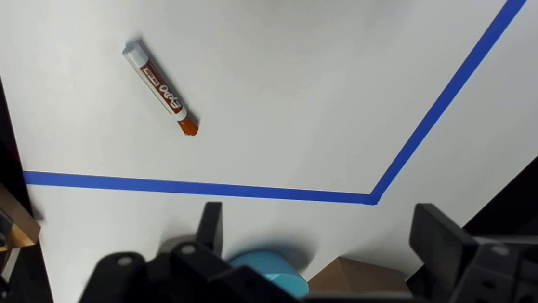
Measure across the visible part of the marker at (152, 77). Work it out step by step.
Physical span ≈ 12.4 cm
Edges: (127, 44), (196, 133)
Span in pixels = sqrt((196 - 127)^2 + (133 - 44)^2) = 113 px
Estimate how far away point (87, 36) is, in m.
0.33
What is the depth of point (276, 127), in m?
0.46
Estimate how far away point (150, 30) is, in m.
0.34
